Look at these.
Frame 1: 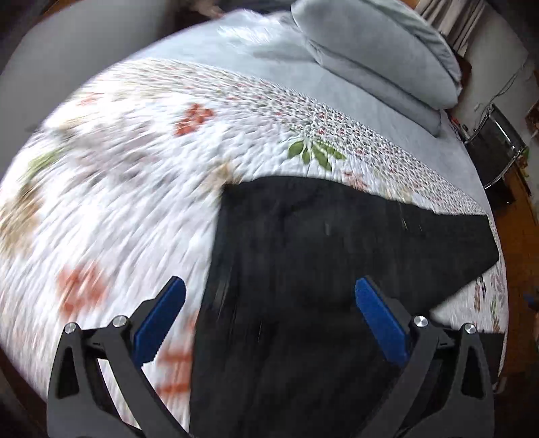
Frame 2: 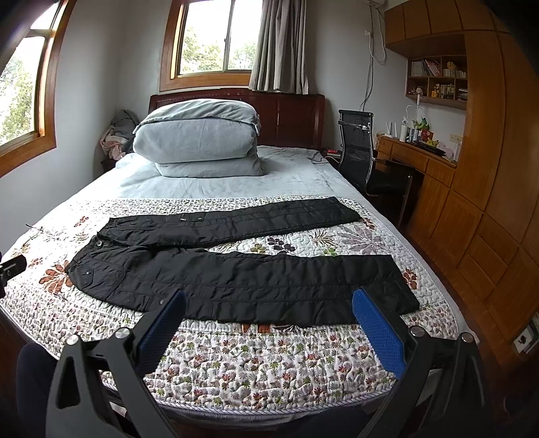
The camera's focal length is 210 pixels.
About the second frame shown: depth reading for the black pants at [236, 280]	0.464 meters
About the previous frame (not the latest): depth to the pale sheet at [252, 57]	0.490 meters
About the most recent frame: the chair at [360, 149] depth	1.327 meters
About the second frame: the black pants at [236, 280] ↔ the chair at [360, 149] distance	1.344 meters
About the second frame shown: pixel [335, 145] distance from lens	2.062 meters
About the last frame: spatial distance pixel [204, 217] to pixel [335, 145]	1.875 meters
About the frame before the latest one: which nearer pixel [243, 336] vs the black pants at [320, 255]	pixel [243, 336]
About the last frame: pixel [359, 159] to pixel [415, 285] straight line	1.216 meters
